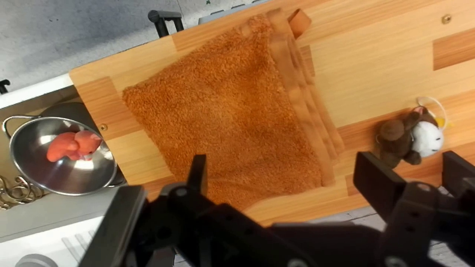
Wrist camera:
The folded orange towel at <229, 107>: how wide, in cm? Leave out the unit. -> 13.6
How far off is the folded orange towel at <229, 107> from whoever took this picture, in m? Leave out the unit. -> 0.255
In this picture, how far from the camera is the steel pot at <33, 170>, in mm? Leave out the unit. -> 349
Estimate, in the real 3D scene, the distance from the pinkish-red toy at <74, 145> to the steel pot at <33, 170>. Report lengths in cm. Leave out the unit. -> 6.0
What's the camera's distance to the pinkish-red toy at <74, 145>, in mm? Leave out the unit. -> 349
